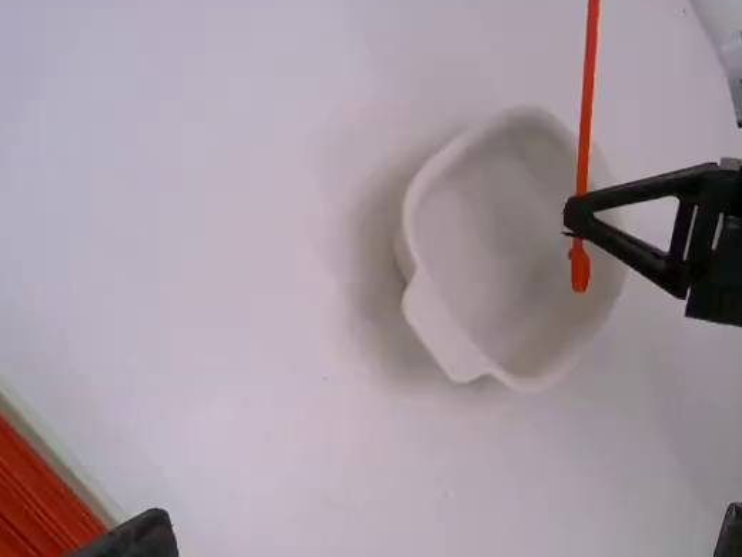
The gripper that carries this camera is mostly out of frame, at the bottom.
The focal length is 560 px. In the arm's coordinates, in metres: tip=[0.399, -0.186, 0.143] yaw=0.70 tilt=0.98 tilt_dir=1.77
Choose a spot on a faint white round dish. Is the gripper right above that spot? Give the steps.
Faint white round dish: at (493, 307)
Going straight down, the gripper lands at: (202, 538)
Error right in the image ≈ 0.159 m
Error up in the image ≈ 0.141 m
Image right, in the arm's axes = (cos(yaw), sin(yaw)) = (cos(0.70), sin(0.70)) = (0.765, 0.644)
Image up, in the arm's axes = (-sin(yaw), cos(yaw)) = (-0.644, 0.765)
Move = error right · image right + error up · image up = 0.159 · (0.765, 0.644) + 0.141 · (-0.644, 0.765) = (0.031, 0.210) m
Goal = tip + move = (0.399, -0.186) + (0.031, 0.210) = (0.430, 0.024) m
Distance to move = √(0.031² + 0.210²) = 0.212 m
Lined up (within 0.02 m)? 0.212 ≥ 0.02, so no
